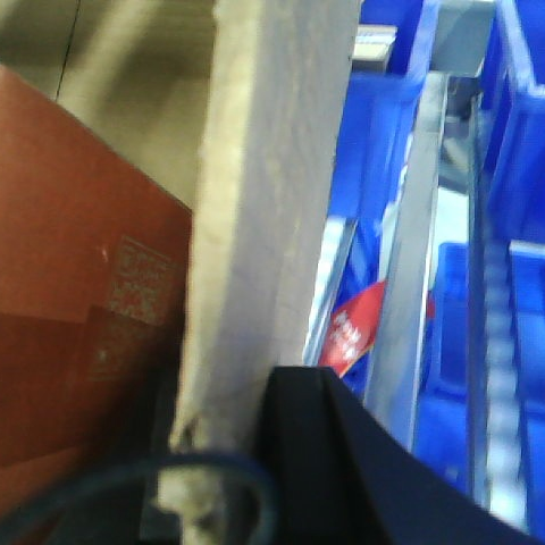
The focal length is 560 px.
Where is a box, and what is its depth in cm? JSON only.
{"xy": [50, 278], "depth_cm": 13.6}
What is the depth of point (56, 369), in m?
0.146
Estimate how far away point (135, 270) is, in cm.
18.2
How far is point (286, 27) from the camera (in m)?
0.096
